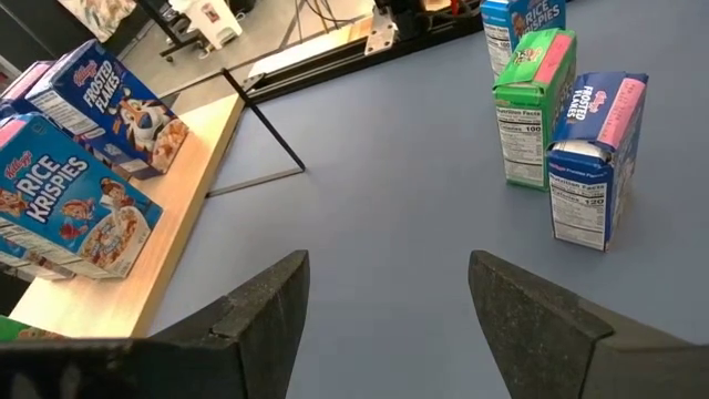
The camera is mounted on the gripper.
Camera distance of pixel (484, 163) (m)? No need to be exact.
about 0.39 meters

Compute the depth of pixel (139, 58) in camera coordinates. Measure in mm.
about 4757 millimeters

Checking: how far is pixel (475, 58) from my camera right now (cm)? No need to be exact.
about 50 centimeters

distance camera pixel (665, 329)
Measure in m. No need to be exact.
about 0.24 meters

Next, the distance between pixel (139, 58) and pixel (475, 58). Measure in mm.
about 5536 millimeters

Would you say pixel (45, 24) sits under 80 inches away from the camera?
nope

